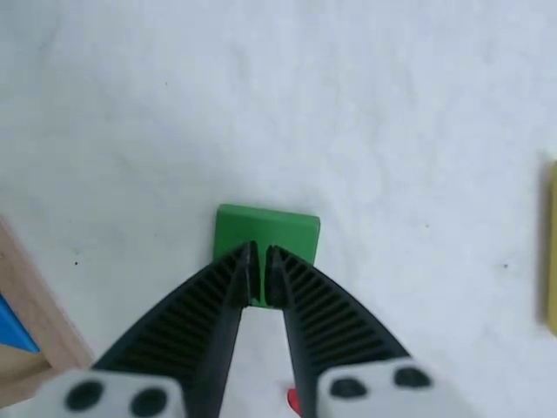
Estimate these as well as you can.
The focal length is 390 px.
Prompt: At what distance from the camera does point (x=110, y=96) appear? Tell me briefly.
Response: Estimated at 13.1 cm.

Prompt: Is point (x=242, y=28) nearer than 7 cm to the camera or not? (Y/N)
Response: N.

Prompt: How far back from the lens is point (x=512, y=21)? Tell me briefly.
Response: Approximately 12.1 cm.

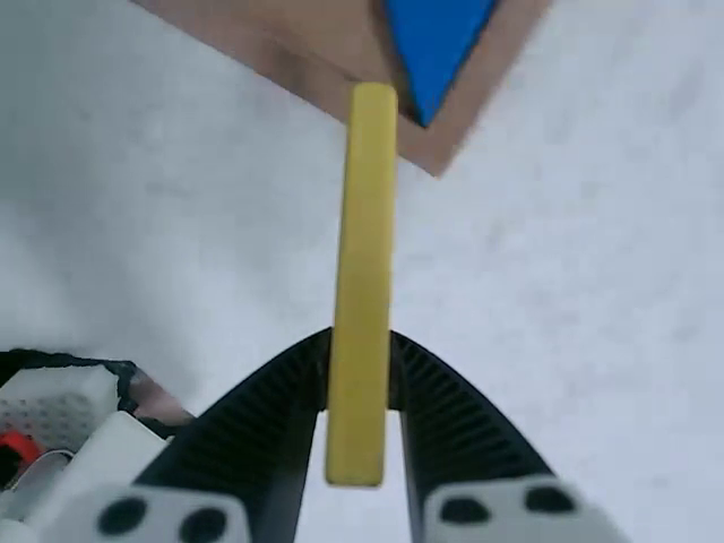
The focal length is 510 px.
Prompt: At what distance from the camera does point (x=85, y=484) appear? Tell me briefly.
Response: Estimated at 19.7 cm.

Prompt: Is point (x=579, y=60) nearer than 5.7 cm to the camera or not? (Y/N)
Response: N.

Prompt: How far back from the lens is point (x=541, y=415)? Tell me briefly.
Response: Approximately 18.9 cm.

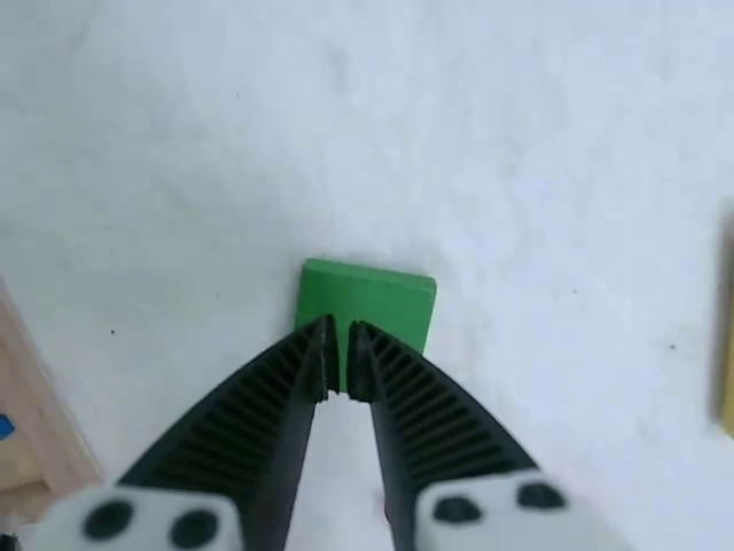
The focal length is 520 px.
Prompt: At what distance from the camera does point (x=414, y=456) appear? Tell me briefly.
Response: Estimated at 8.9 cm.

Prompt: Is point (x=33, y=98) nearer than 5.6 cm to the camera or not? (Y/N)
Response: N.

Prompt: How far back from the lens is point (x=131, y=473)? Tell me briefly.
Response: Approximately 8.2 cm.

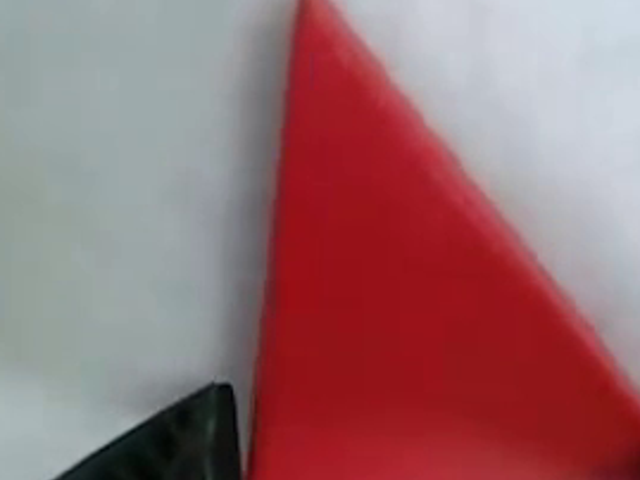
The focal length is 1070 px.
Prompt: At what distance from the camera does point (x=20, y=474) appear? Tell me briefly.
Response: Estimated at 12.9 cm.

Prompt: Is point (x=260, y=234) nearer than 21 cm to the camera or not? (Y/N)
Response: Y.

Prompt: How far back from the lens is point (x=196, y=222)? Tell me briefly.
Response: Approximately 11.4 cm.

